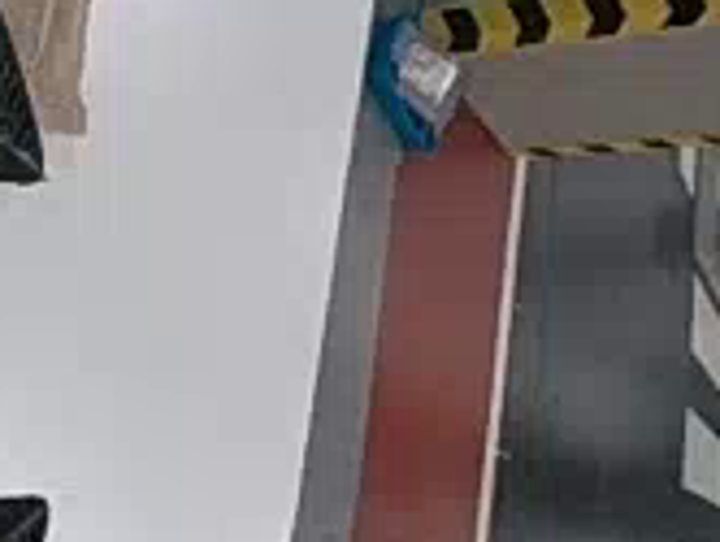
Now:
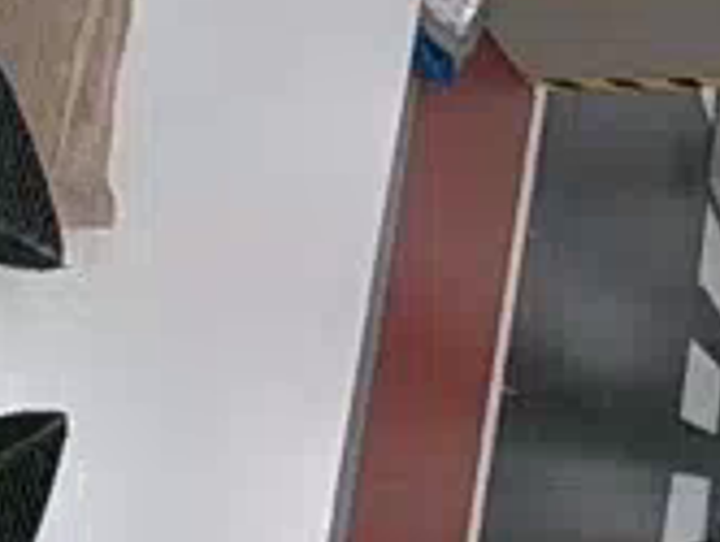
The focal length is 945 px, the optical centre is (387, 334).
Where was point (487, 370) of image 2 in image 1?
[480, 445]
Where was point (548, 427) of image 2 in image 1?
[546, 502]
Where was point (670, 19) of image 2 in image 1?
[640, 83]
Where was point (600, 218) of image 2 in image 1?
[588, 286]
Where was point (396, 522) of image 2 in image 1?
out of view
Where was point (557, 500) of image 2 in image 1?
out of view
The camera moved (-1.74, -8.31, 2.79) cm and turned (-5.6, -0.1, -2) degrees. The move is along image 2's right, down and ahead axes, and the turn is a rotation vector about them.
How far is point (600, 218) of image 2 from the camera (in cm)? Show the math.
Match in image 1: (588, 286)
Lens distortion: small
Corrected for the turn = (588, 286) rotated by (5.6, 0.1, 2) degrees = (595, 200)
Parallax in y = 200 - 218 = -18 px
Pixels from centre = 200 - 334 = -134 px
Depth = (focal length · move down - pixels from centre · move ahead) / parallax = (945 · (-8.31) - (-134) · 2.79) / (-18) = (-7852.95 - (-373.86)) / (-18) = -7479.09 / (-18) = 415.5 cm
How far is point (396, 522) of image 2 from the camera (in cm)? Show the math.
Match in image 1: out of view, so can't triangulate
Depth by eye ≈ 257.4 cm
